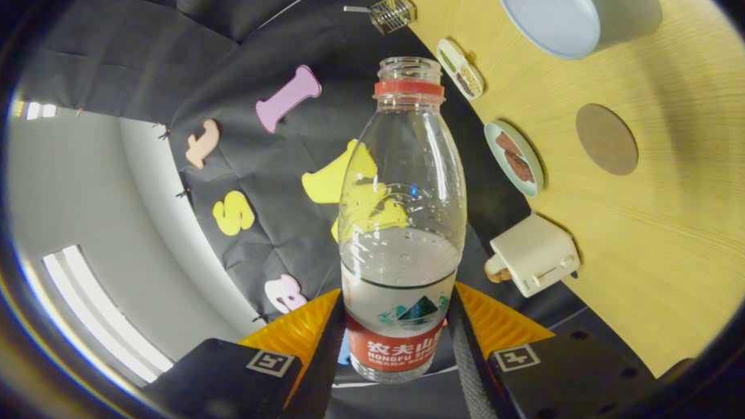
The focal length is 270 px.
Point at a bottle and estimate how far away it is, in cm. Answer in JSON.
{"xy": [402, 205], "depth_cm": 9.5}
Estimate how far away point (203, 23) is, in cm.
66.3
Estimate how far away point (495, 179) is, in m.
0.706
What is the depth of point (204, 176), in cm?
110.5
